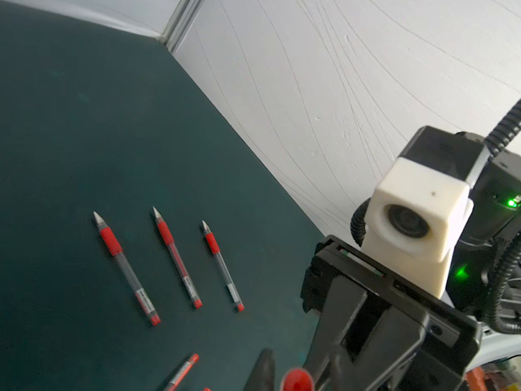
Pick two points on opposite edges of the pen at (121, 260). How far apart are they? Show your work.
True span ≈ 13.6 cm
Edge pixels: (94, 212), (157, 323)
Span in pixels = √((157 - 94)² + (323 - 212)²) = 128 px
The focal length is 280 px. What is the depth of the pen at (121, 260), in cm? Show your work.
Depth = focal length · true span / span in pixels = 280 · 13.6 / 128 = 29.8 cm
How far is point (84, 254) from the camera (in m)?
0.288
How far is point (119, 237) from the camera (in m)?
0.324
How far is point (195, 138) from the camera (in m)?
0.544
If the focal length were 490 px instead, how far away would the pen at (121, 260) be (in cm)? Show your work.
Depth = focal length · true span / span in pixels = 490 · 13.6 / 128 = 52.1 cm
